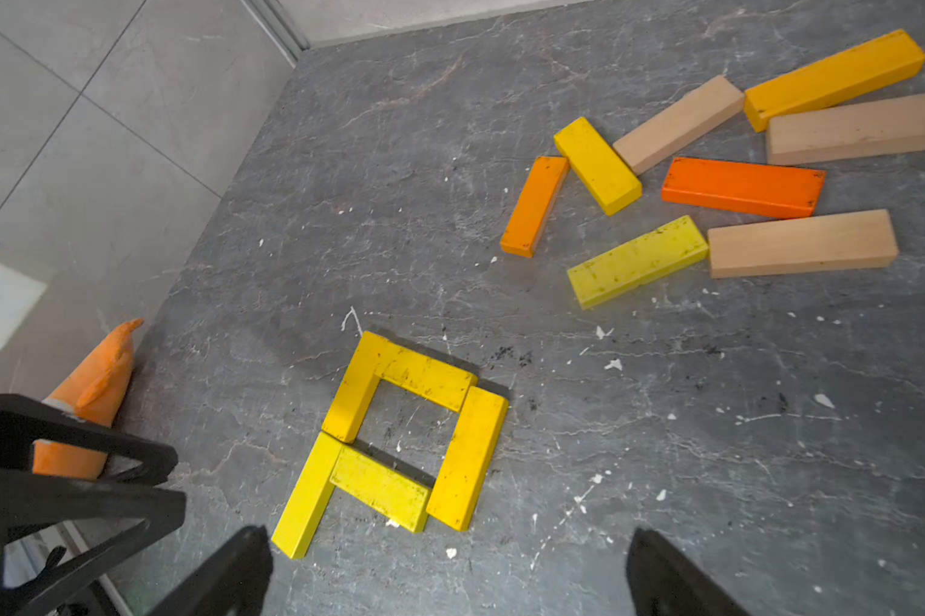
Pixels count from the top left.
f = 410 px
Relative to my fingertips, how far to the side is the yellow building block located at (603, 171)?
=> Right 0.118 m
Still short of the yellow building block located at (603, 171) after the jaws advance 0.14 m straight ahead?
=> Yes
What is the separation between the fingertips and the crosswise yellow block located at (380, 487)?
=> 0.236 m
How much up-down offset separates the yellow building block located at (603, 171) from the TCP's approach line in the tool frame?
=> Up 0.037 m
